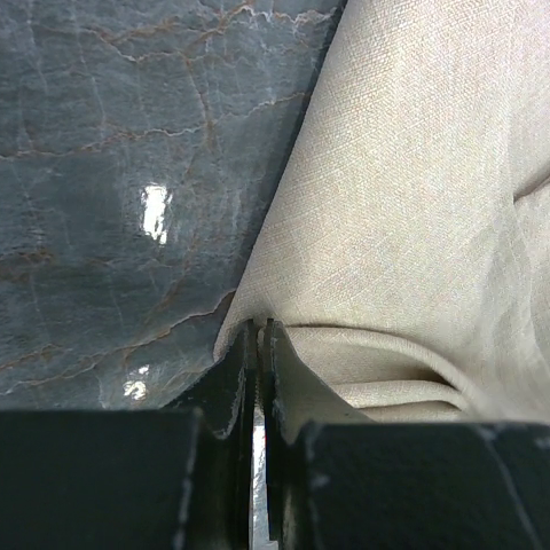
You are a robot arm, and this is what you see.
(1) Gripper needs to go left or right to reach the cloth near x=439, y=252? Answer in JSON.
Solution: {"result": "right"}
